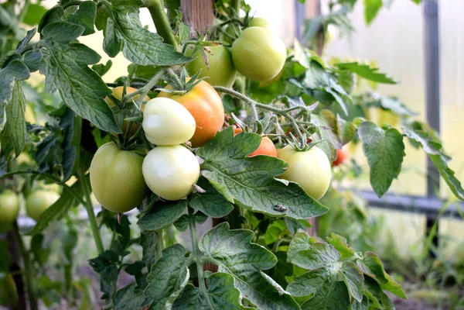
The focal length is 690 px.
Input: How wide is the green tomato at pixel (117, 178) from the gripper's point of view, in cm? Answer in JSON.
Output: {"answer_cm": 4.8}
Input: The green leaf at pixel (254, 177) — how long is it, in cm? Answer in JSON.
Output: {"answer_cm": 12.6}
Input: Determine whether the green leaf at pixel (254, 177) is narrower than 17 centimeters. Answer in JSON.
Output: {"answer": true}
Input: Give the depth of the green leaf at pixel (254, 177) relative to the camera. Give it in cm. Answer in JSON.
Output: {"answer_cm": 65.9}
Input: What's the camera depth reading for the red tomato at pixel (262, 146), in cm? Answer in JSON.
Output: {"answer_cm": 69.4}
